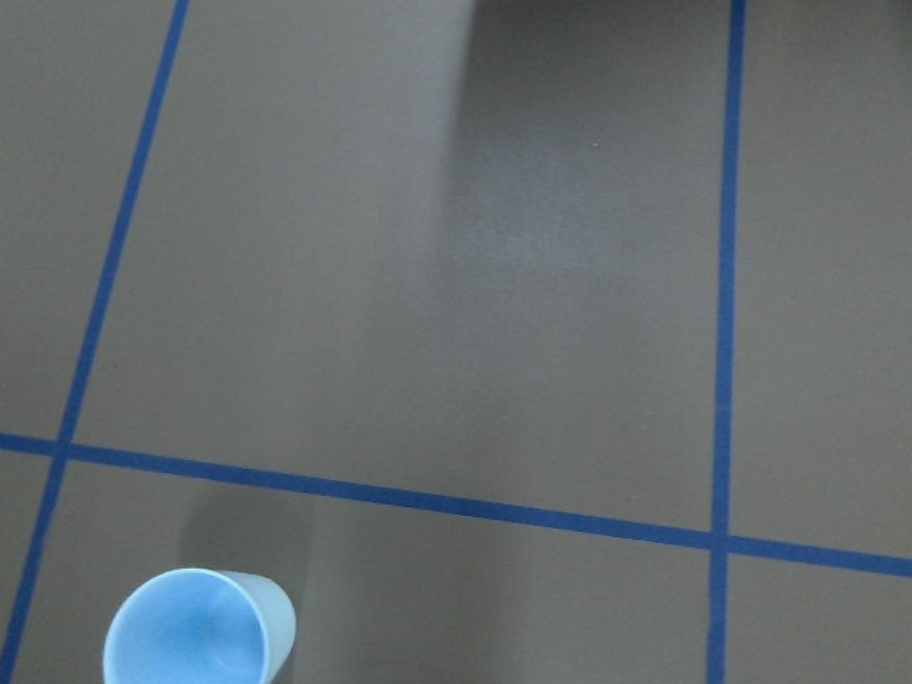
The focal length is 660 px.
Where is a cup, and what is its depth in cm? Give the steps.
Position in the image: (197, 626)
Endpoints: (111, 626), (295, 626)
Size in pixels = 295 - 111 = 184 px
Physical size ≈ 9.8 cm
Distance = focal length · physical size / size in pixels = 660 · 9.8 / 184 = 35.2 cm
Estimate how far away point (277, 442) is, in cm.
40.4
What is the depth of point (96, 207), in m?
0.446
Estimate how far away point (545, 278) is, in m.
0.420
